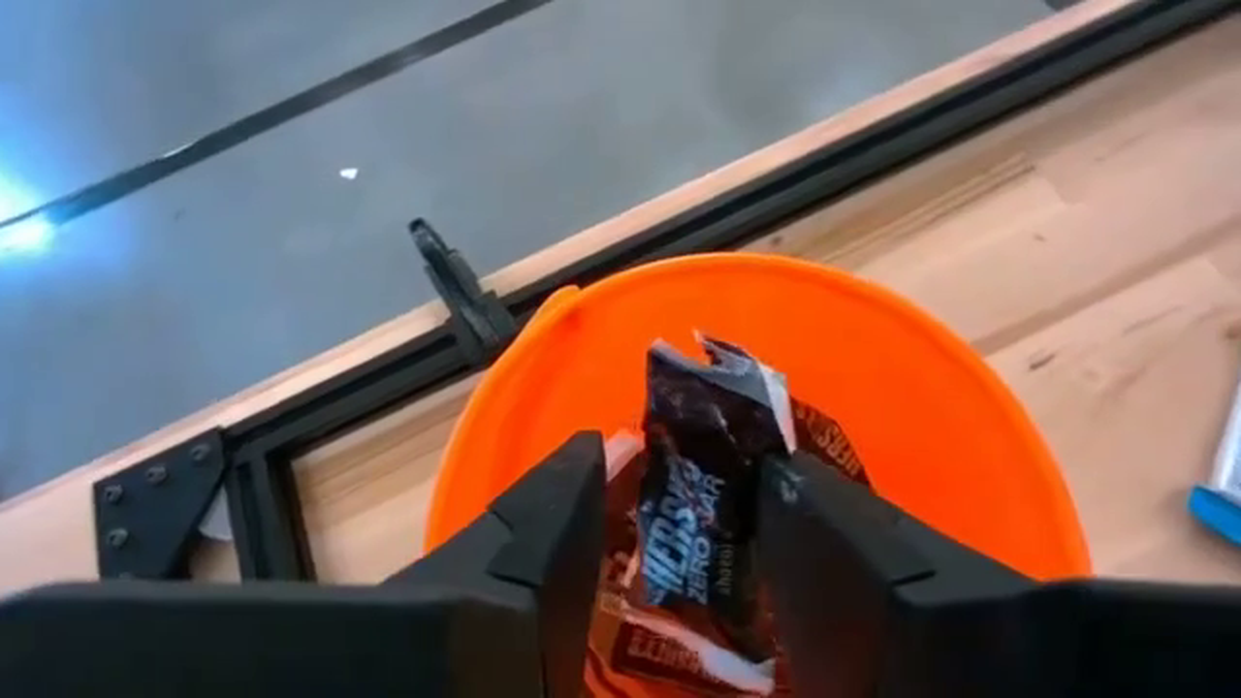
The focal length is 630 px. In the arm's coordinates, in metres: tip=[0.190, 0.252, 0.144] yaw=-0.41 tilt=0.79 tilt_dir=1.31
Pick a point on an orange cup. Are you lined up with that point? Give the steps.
Orange cup: at (912, 419)
Where the gripper would land if lowered straight down: (682, 463)
Gap right in the picture ≈ 0.057 m
Gap up in the picture ≈ 0.024 m
Picture right, in the arm's axes = (cos(yaw), sin(yaw)) = (cos(-0.41), sin(-0.41)) = (0.917, -0.399)
Picture up, in the arm's axes = (-sin(yaw), cos(yaw)) = (0.399, 0.917)
Move = gap right × picture right + gap up × picture up = 0.057 × (0.917, -0.399) + 0.024 × (0.399, 0.917) = (0.062, -0.001) m
Goal = tip + move = (0.190, 0.252) + (0.062, -0.001) = (0.252, 0.251) m
Distance to move = √(0.062² + (-0.001)²) = 0.062 m
Lined up (within 0.02 m)? 0.062 ≥ 0.02, so no
